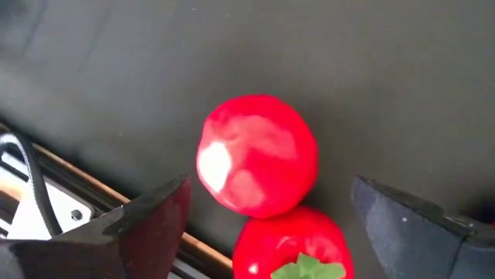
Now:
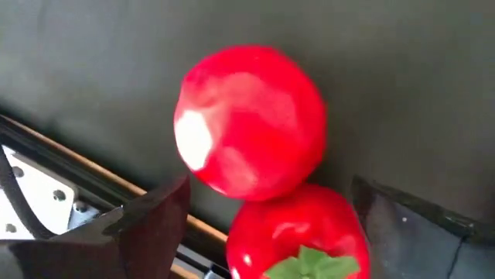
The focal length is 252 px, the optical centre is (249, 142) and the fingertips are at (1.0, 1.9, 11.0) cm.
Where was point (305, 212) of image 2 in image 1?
[301, 228]
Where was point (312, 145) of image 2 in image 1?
[307, 173]
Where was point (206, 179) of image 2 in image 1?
[223, 196]
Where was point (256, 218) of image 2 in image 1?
[260, 232]
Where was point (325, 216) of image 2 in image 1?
[316, 231]
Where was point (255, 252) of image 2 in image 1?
[260, 259]
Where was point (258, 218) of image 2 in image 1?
[262, 231]
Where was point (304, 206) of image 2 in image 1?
[299, 223]
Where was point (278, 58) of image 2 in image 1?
[284, 105]
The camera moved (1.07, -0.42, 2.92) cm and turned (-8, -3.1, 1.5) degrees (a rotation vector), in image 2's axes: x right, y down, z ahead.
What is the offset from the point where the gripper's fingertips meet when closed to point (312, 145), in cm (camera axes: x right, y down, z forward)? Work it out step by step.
Same point in image 1: (307, 173)
Lens distortion: small, but there's too little parallax to triangulate reliably
Depth by eye ≈ 9.3 cm
Right of the camera = (x - centre x) * depth / focal length = (312 - 249) * 9.3 / 252 = 2.3 cm
Down from the camera = (y - centre y) * depth / focal length = (145 - 142) * 9.3 / 252 = 0.1 cm
From the fingertips = (right, down, depth) - fingertips = (2.3, 0.1, 9.3) - (1.0, 1.9, 11.0) = (1.3, -1.8, -1.7) cm
Would the fingertips close on that exact spot? no
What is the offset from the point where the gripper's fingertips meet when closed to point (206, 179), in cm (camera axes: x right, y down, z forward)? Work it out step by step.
Same point in image 1: (223, 196)
Lens distortion: small
Without the rotation = (223, 196) rotated by (8, 3.1, -1.5) degrees = (238, 160)
Shift in x = 238 - 206 = 32 px
Pixels from centre = 238 - 249 = -11 px
Depth = (focal length * move right - pixels from centre * move ahead) / shift = (252 * 1.07 - (-11) * 2.92) / 32 = (269.64 - (-32.12)) / 32 = 301.76 / 32 = 9.4 cm
Right of the camera = (x - centre x) * depth / focal length = (206 - 249) * 9.4 / 252 = -1.6 cm
Down from the camera = (y - centre y) * depth / focal length = (179 - 142) * 9.4 / 252 = 1.4 cm
From the fingertips = (right, down, depth) - fingertips = (-1.6, 1.4, 9.4) - (1.0, 1.9, 11.0) = (-2.6, -0.5, -1.6) cm
Would the fingertips close on that exact spot? maybe
